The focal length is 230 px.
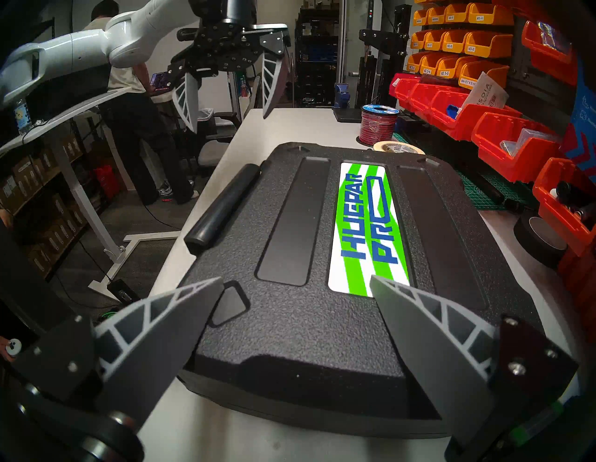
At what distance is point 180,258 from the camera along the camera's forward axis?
27.9 centimetres

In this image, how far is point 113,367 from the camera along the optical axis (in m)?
0.048

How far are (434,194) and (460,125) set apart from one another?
0.295 metres

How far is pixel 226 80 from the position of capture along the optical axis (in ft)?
6.828

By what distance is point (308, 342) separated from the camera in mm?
90

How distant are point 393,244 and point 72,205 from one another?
231.8cm

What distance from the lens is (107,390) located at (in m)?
0.043

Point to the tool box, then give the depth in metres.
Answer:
[290, 338], 0.091 metres

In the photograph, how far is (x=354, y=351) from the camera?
87 mm

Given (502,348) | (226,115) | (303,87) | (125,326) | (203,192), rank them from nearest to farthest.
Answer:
(502,348), (125,326), (203,192), (226,115), (303,87)

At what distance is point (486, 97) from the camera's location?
0.347 metres

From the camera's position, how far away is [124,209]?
1.883m

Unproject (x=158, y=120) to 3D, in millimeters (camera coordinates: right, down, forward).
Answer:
(-924, -743, 1417)

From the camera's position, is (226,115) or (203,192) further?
(226,115)

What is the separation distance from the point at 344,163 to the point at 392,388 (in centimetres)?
19.3

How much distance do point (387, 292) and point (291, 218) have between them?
0.262ft

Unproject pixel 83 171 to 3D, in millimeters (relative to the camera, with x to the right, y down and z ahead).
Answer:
(-1883, -513, 1723)

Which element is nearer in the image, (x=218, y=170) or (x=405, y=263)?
(x=405, y=263)
